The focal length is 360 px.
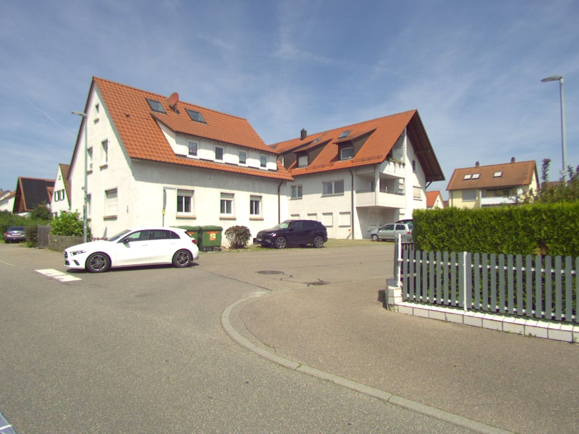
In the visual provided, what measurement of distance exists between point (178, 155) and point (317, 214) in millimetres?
17548

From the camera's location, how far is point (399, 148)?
113ft

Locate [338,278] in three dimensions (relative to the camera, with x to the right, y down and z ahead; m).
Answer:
(1.41, 1.73, 10.63)

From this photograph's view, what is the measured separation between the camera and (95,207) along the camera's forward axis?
19.6 m

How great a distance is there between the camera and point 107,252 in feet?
36.2

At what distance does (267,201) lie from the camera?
927 inches

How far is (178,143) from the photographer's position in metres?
18.8

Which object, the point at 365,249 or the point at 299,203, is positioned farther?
the point at 299,203

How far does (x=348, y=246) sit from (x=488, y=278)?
1980 cm

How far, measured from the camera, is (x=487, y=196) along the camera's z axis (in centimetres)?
5289

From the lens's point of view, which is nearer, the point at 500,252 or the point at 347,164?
the point at 500,252

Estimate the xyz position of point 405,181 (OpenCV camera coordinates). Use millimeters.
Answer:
(10467, -3165, 33894)

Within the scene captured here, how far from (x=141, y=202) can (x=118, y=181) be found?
1849 millimetres

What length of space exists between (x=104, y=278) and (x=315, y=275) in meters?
6.15

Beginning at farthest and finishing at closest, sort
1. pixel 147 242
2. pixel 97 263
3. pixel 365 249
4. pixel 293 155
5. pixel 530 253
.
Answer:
pixel 293 155, pixel 365 249, pixel 147 242, pixel 97 263, pixel 530 253

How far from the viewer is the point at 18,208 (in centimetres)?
5935

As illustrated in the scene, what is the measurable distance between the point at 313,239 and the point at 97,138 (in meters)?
13.6

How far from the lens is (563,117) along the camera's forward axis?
42.2 ft

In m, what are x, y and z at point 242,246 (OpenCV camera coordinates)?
(-2.60, 1.55, 19.74)

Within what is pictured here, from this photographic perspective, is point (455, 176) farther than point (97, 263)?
Yes

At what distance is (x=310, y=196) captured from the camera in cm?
3452

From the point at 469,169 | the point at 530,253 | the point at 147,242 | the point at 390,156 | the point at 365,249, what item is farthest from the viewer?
the point at 469,169

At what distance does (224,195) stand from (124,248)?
1005cm
